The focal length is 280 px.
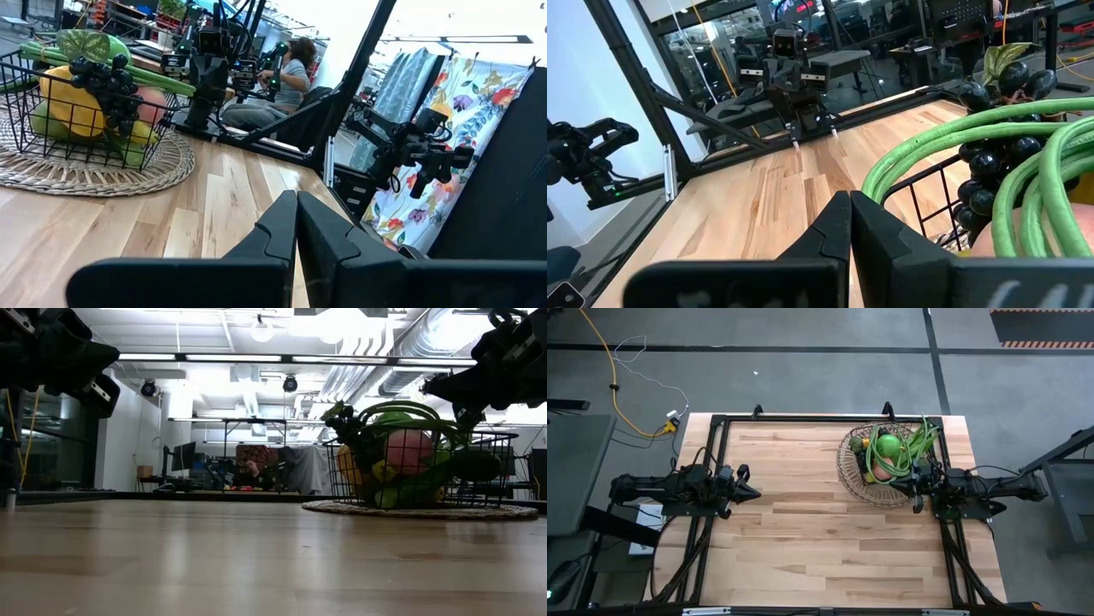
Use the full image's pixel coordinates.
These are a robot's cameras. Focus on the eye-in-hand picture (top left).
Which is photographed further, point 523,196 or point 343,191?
point 523,196

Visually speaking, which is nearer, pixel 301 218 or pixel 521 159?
pixel 301 218

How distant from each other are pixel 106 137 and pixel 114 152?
38mm

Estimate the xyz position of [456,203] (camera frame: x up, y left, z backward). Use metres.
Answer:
(-0.417, -1.584, -2.391)

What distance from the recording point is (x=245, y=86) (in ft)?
1.959

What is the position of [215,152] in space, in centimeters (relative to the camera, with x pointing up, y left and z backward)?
(0.8, 14.2, -66.1)

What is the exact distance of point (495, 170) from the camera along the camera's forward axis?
220.2 cm

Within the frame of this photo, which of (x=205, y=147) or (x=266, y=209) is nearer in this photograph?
(x=266, y=209)

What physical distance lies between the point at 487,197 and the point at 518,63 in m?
1.068

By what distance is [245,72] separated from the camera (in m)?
0.586

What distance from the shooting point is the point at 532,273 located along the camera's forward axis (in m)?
0.035

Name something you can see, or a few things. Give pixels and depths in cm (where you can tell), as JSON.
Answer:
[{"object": "leaf", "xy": [86, 43], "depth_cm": 33.2}, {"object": "yellow fruit", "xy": [66, 97], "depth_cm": 36.8}, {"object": "person", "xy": [294, 63]}, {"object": "round woven mat", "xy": [128, 175], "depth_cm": 43.2}]

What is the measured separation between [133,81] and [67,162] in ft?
0.503

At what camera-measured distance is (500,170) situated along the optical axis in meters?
2.172

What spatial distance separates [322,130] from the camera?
788 mm

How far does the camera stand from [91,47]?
334 millimetres

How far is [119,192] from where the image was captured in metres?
0.385

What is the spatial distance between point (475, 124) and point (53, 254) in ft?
9.019
